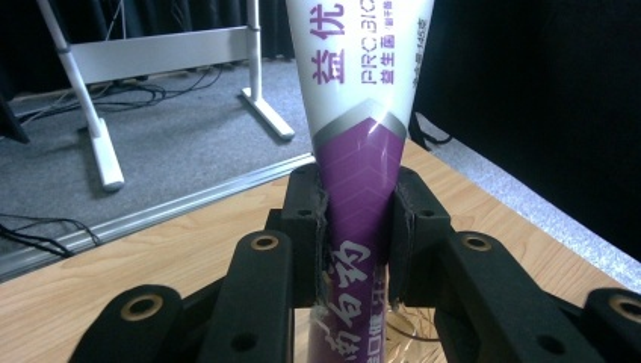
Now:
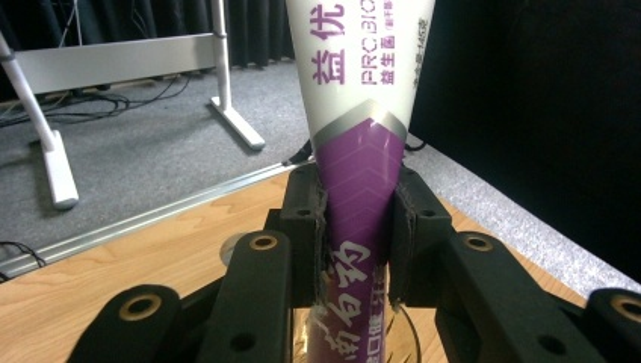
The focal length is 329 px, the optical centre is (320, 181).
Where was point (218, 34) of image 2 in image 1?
[252, 27]
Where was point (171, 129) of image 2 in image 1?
[205, 118]
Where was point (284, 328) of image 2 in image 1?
on the gripper
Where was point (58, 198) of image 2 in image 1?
[106, 181]
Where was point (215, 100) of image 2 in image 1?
[246, 91]
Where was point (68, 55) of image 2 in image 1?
[114, 47]
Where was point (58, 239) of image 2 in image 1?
[107, 218]
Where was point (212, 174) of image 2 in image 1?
[245, 162]
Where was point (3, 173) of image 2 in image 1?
[57, 156]
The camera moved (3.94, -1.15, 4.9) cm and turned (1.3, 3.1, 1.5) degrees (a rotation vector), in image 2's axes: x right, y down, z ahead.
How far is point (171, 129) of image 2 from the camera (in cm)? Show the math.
Match in image 1: (205, 118)
Lens distortion: small
With the camera's turn undone = (205, 118) rotated by (-1.3, -3.1, -1.5) degrees = (184, 128)
Shift in x = 184 - 171 = 13 px
Pixels from centre = 184 - 320 = -136 px
Depth = (focal length × move right - pixels from centre × move ahead) / shift = (329 × 3.94 - (-136) × 4.9) / 13 = (1296.26 - (-666.4)) / 13 = 1962.66 / 13 = 151.0 cm
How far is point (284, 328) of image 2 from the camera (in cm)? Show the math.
Match in image 1: it moves with the camera, so can't triangulate
Depth ≈ 5.1 cm
